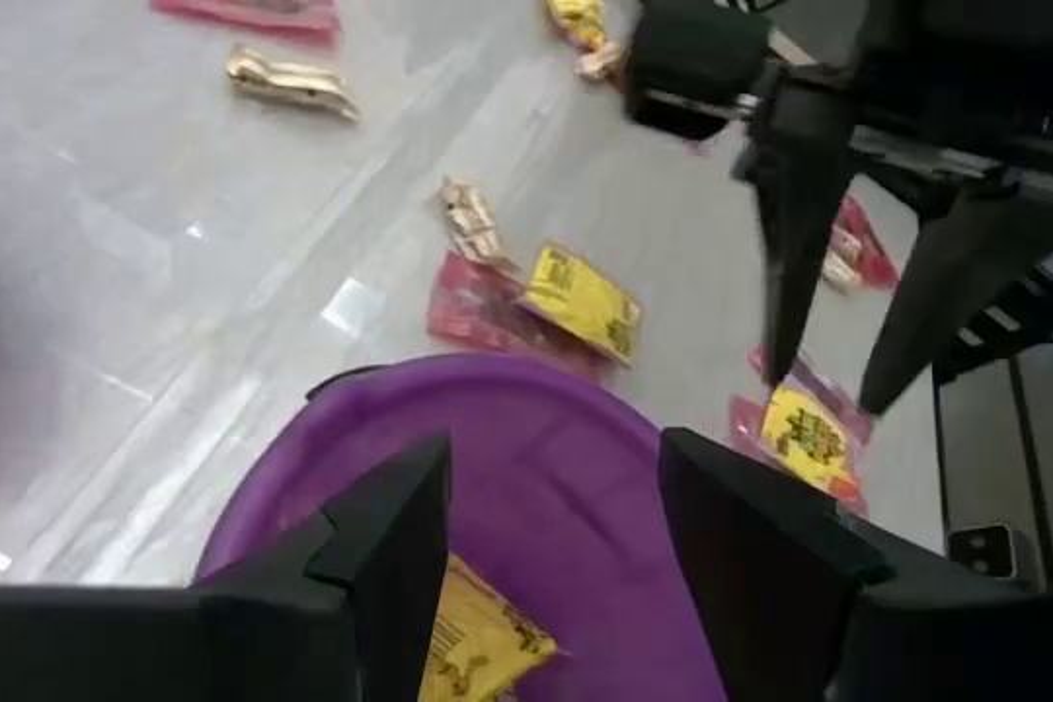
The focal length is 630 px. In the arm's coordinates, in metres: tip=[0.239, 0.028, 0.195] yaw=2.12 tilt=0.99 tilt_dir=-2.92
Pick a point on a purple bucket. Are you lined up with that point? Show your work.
Purple bucket: pixel (558, 527)
Where the gripper would land if it went straight down: (312, 634)
Offset right in the picture ≈ 0.071 m
Offset up in the picture ≈ 0.032 m
Picture right, in the arm's axes = (cos(yaw), sin(yaw)) = (cos(2.12), sin(2.12)) = (-0.522, 0.853)
Picture up, in the arm's axes = (-sin(yaw), cos(yaw)) = (-0.853, -0.522)
Move = offset right × picture right + offset up × picture up = 0.071 × (-0.522, 0.853) + 0.032 × (-0.853, -0.522) = (-0.064, 0.044) m
Target = tip + move = (0.239, 0.028) + (-0.064, 0.044) = (0.175, 0.072) m
Distance to move = √((-0.064)² + 0.044²) = 0.078 m
Lined up (within 0.02 m)? 0.078 ≥ 0.02, so no
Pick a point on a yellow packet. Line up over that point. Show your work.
Yellow packet: pixel (570, 295)
Where the gripper would land if it went straight down: (312, 634)
Offset right in the picture ≈ 0.122 m
Offset up in the picture ≈ 0.202 m
Picture right, in the arm's axes = (cos(yaw), sin(yaw)) = (cos(2.12), sin(2.12)) = (-0.522, 0.853)
Picture up, in the arm's axes = (-sin(yaw), cos(yaw)) = (-0.853, -0.522)
Move = offset right × picture right + offset up × picture up = 0.122 × (-0.522, 0.853) + 0.202 × (-0.853, -0.522) = (-0.236, -0.001) m
Target = tip + move = (0.239, 0.028) + (-0.236, -0.001) = (0.003, 0.027) m
Distance to move = √((-0.236)² + (-0.001)²) = 0.236 m
Lined up already (within 0.02 m)? 0.236 ≥ 0.02, so no
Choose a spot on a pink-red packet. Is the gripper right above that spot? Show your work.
Pink-red packet: pixel (476, 318)
Where the gripper would land if it went straight down: (312, 634)
Offset right in the picture ≈ 0.065 m
Offset up in the picture ≈ 0.173 m
Picture right, in the arm's axes = (cos(yaw), sin(yaw)) = (cos(2.12), sin(2.12)) = (-0.522, 0.853)
Picture up, in the arm's axes = (-sin(yaw), cos(yaw)) = (-0.853, -0.522)
Move = offset right × picture right + offset up × picture up = 0.065 × (-0.522, 0.853) + 0.173 × (-0.853, -0.522) = (-0.181, -0.035) m
Target = tip + move = (0.239, 0.028) + (-0.181, -0.035) = (0.058, -0.007) m
Distance to move = √((-0.181)² + (-0.035)²) = 0.184 m
Lined up (within 0.02 m)? 0.184 ≥ 0.02, so no
